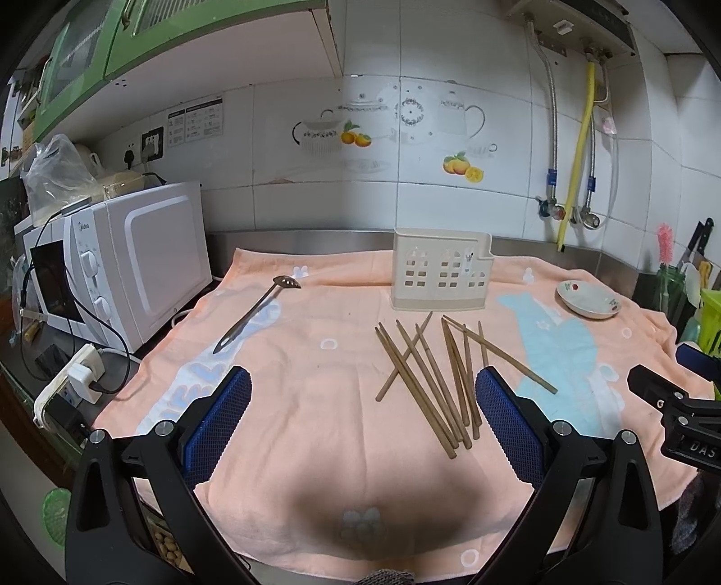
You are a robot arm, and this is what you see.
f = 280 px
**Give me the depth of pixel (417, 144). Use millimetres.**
537 mm

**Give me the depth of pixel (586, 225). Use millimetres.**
552 mm

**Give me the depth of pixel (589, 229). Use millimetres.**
554 mm

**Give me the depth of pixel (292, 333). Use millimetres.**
423 mm

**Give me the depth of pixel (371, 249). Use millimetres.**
612 mm

